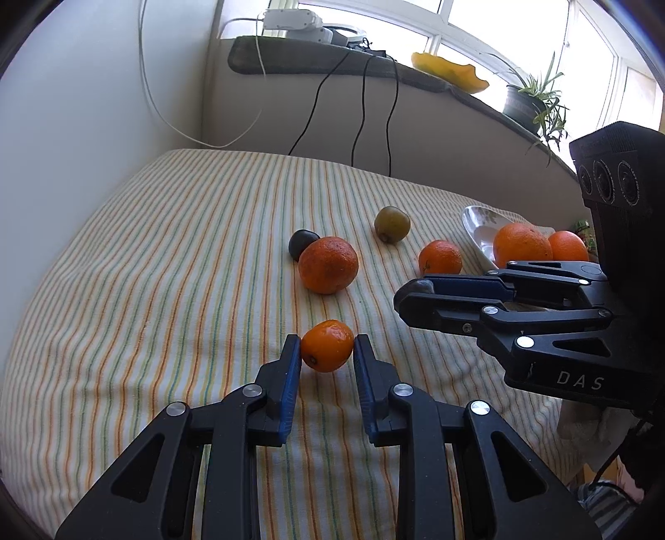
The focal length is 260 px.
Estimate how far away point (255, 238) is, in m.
0.193
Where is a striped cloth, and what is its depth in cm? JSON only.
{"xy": [166, 258], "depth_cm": 15.9}
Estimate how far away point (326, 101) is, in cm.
38.5
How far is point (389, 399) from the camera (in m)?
0.074
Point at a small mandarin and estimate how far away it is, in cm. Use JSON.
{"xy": [326, 345], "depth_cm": 10.8}
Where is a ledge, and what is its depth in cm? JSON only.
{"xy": [329, 64], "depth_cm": 33.8}
